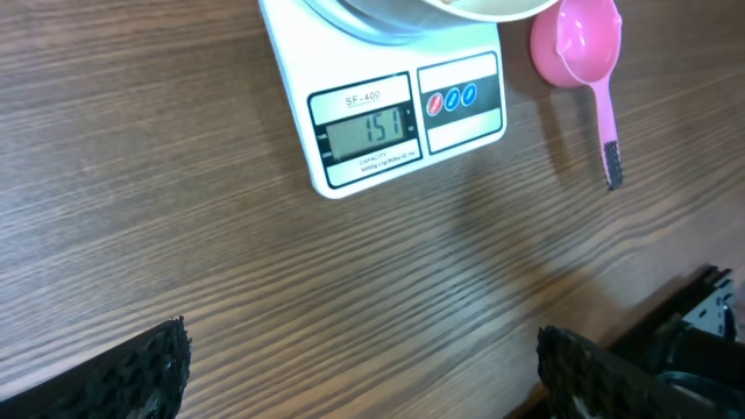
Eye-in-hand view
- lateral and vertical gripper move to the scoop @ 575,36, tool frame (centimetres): right 16; up 7
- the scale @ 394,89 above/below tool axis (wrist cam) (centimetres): up 4
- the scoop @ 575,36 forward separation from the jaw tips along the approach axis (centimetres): 26
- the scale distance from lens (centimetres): 22
